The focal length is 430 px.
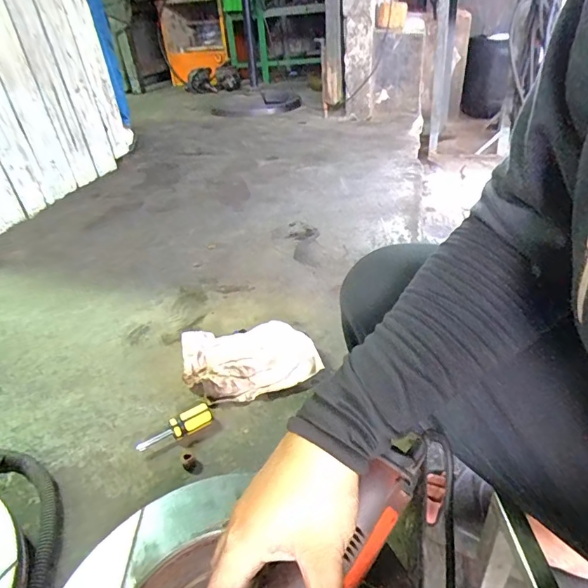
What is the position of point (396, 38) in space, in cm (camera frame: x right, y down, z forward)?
(36.2, -90.6, 154.0)

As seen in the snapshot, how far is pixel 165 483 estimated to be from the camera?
0.43 meters

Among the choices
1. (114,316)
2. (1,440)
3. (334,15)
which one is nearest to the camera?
(1,440)

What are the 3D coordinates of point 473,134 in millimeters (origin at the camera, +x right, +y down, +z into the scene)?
(916, -815, 2220)

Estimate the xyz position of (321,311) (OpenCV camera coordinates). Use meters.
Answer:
(0.041, 0.027, 0.648)

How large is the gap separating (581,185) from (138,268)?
727mm

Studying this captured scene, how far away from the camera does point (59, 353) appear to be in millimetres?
609

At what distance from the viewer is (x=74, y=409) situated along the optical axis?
0.52 metres

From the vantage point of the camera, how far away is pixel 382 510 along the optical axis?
0.28m

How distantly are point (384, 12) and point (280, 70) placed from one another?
3.331 ft

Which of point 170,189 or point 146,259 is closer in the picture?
point 146,259

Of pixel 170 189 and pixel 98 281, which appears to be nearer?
pixel 98 281

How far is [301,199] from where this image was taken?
103.2 centimetres

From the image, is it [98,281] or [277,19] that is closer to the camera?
[98,281]

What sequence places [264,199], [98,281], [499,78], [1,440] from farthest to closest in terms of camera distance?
[499,78] → [264,199] → [98,281] → [1,440]

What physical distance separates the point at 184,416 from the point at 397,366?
0.28 meters

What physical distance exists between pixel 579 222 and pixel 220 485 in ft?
1.06

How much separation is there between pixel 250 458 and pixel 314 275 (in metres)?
0.37

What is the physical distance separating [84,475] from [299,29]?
273.1 centimetres

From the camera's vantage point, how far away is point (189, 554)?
13.18 inches

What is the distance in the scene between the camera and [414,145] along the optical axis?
136.6 centimetres

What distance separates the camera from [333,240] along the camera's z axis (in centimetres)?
83.9

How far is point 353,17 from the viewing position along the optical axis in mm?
1465
